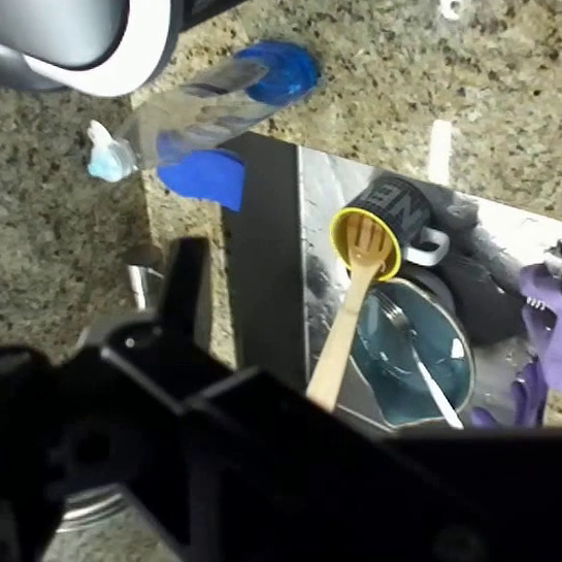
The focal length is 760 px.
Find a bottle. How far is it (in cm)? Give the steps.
Position in the image: (194, 117)
Opposite edges: (186, 83), (215, 146)
Span in the image = √((215 - 186)² + (146 - 83)²) = 69 px
Physical span ≈ 5.9 cm
Distance = focal length · physical span / span in the image = 760 · 5.9 / 69 = 65.0 cm
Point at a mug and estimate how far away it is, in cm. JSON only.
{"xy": [391, 202], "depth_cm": 86.6}
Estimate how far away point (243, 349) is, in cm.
101.1
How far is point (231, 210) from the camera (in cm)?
89.9
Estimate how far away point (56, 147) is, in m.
0.820
